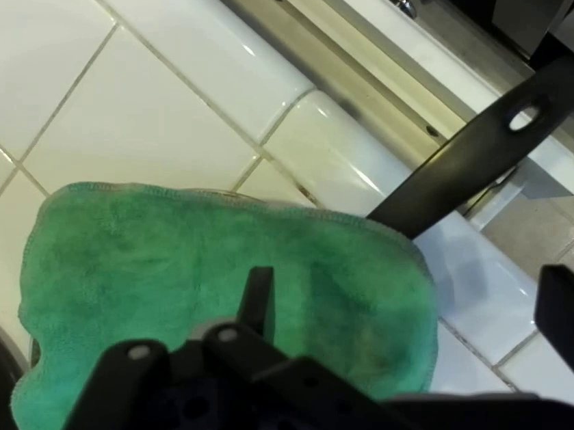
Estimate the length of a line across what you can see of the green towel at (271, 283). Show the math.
Real size ≈ 15.9 cm
Edge pixels: (26, 329), (422, 255)
Apparent size = √((422 - 26)² + (329 - 255)²) = 403 px
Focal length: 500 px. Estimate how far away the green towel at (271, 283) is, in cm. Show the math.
Depth = focal length · real size / apparent size = 500 · 15.9 / 403 = 19.7 cm
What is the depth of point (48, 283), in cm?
20.3
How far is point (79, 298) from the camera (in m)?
0.205
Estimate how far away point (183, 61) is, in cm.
27.0
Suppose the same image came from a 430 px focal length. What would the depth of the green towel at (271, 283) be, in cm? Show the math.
Depth = focal length · real size / apparent size = 430 · 15.9 / 403 = 17.0 cm
